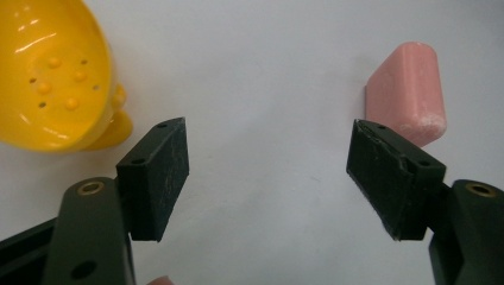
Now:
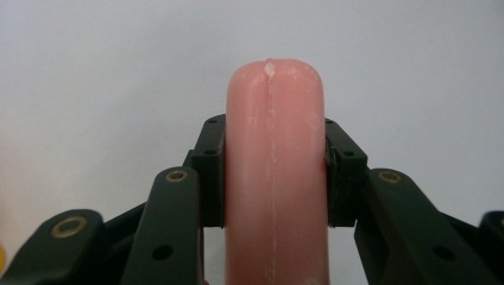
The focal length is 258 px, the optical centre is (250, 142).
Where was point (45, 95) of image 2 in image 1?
[176, 29]
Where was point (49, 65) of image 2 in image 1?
[181, 12]
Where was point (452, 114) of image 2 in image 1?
[475, 102]
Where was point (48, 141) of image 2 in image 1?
[174, 58]
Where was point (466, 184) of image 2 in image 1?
[489, 151]
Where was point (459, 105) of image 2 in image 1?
[480, 97]
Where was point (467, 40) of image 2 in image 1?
[484, 59]
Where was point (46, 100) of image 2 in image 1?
[177, 32]
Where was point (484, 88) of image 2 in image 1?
[498, 91]
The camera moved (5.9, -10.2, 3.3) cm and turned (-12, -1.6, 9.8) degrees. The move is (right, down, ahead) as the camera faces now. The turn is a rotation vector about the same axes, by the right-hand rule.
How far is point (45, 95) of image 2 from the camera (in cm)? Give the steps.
In image 1: (176, 29)
Lens distortion: small
With the camera's turn undone = (176, 29) rotated by (12, 1.6, -9.8) degrees = (150, -25)
Shift in y = -25 - 95 = -120 px
Pixels from centre = -25 - 142 = -167 px
Depth = (focal length · move down - pixels from centre · move ahead) / shift = (258 · (-10.2) - (-167) · 3.3) / (-120) = (-2631.6 - (-551.1)) / (-120) = -2080.5 / (-120) = 17.3 cm
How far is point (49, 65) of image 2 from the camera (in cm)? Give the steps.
In image 1: (181, 12)
Lens distortion: small
With the camera's turn undone = (181, 12) rotated by (12, 1.6, -9.8) degrees = (151, -47)
Shift in y = -47 - 65 = -112 px
Pixels from centre = -47 - 142 = -189 px
Depth = (focal length · move down - pixels from centre · move ahead) / shift = (258 · (-10.2) - (-189) · 3.3) / (-112) = (-2631.6 - (-623.7)) / (-112) = -2007.9 / (-112) = 17.9 cm
